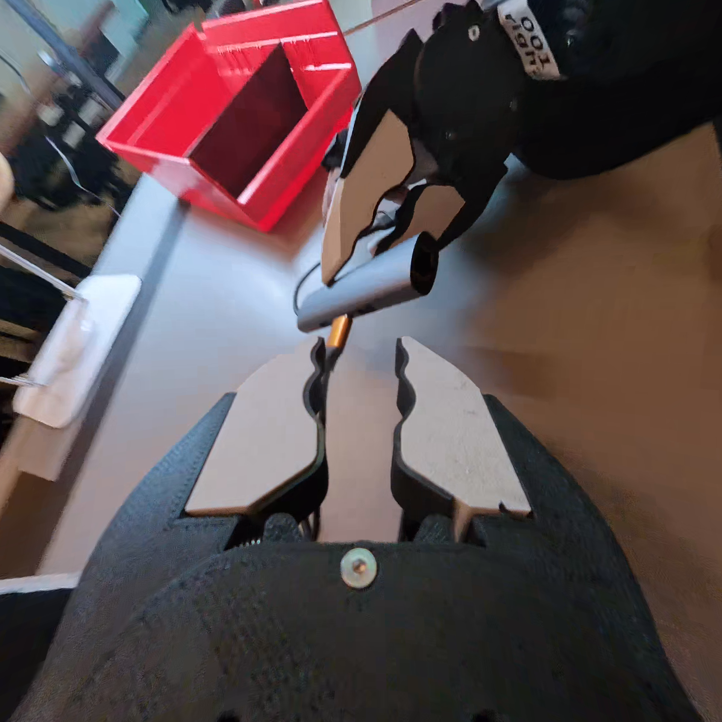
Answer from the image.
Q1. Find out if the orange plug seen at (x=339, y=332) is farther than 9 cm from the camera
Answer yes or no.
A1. Yes.

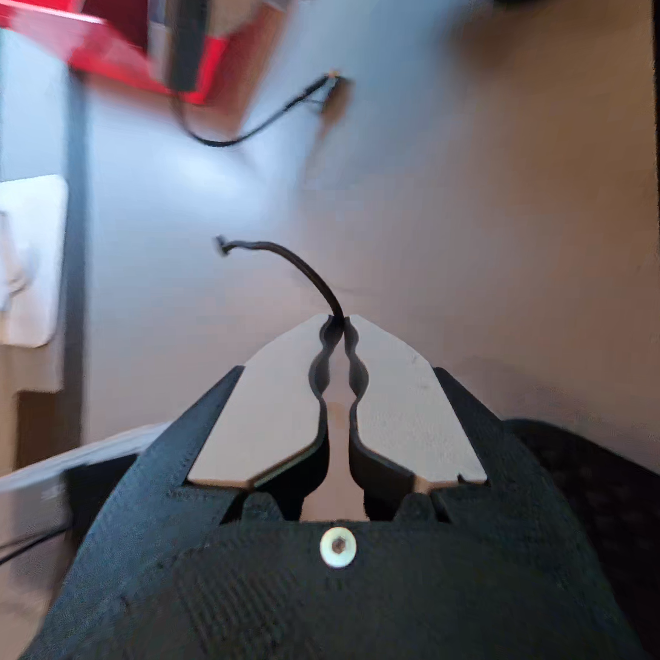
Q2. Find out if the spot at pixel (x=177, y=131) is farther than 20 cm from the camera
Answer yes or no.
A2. Yes.

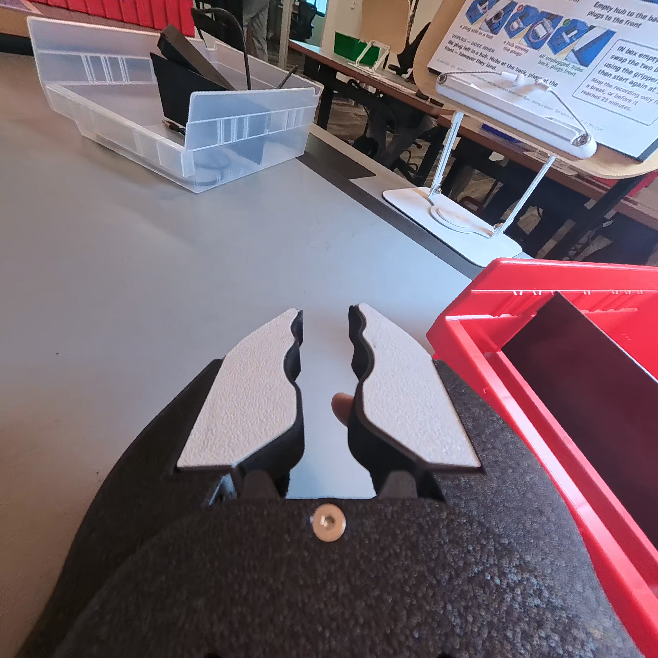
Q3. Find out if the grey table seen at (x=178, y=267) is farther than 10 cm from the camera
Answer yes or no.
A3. Yes.

